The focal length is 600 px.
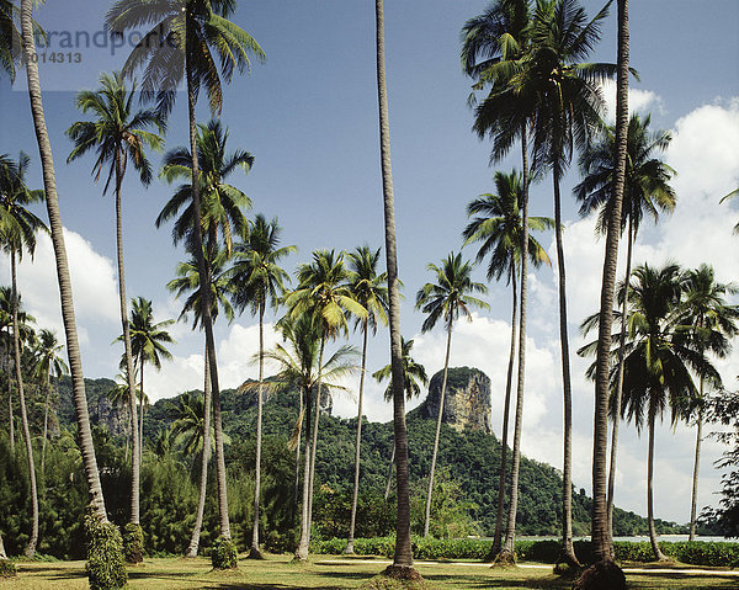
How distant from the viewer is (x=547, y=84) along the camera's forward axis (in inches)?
771

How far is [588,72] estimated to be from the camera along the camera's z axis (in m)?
18.5

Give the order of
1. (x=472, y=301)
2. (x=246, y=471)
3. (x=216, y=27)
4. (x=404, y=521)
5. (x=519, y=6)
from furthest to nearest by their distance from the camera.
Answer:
(x=246, y=471)
(x=472, y=301)
(x=519, y=6)
(x=216, y=27)
(x=404, y=521)

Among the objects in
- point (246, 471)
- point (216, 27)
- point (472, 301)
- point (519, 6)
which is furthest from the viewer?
point (246, 471)

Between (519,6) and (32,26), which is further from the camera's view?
(519,6)

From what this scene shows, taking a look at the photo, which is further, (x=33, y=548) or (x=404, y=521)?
(x=33, y=548)

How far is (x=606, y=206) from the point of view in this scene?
24.9 m

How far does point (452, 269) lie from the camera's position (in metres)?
35.2

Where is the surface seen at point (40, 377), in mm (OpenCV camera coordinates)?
(-26332, 6595, 47938)

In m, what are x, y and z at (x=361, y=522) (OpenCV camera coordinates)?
(-0.52, 14.74, 38.81)

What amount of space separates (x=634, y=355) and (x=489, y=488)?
130 feet

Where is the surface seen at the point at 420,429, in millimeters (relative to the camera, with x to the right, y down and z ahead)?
(6381, 16759, 74875)

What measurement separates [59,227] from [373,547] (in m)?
27.3

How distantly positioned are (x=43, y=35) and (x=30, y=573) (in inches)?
625

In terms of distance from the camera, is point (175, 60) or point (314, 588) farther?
point (175, 60)

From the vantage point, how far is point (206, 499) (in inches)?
1261

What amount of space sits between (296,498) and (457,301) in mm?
15157

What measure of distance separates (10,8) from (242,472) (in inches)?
1068

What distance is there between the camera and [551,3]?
2206 centimetres

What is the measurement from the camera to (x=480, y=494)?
6091cm

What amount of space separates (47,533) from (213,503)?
7834 millimetres

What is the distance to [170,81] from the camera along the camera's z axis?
798 inches

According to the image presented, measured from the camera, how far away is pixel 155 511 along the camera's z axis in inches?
1163
